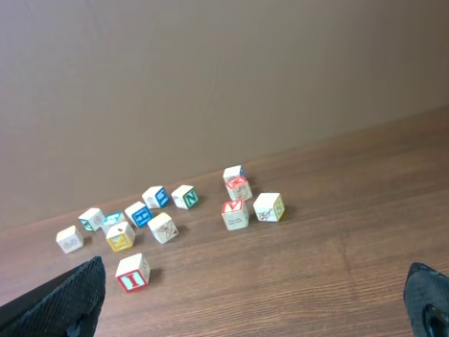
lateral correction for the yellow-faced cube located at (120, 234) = left
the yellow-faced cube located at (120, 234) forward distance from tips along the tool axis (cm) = 31.4
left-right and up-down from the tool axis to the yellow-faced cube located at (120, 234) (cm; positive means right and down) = -20.9, 22.6
